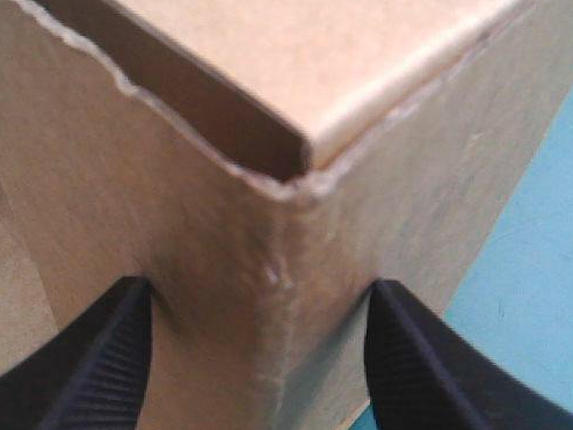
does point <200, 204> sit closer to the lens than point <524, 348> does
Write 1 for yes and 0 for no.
1
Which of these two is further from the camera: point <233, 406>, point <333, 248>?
Point <233, 406>
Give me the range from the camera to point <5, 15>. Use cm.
Approx. 9.7cm
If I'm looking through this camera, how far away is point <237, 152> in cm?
Approx. 9.0cm
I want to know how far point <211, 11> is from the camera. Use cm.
Approx. 9.0cm
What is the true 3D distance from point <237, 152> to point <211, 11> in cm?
Approx. 2.3cm
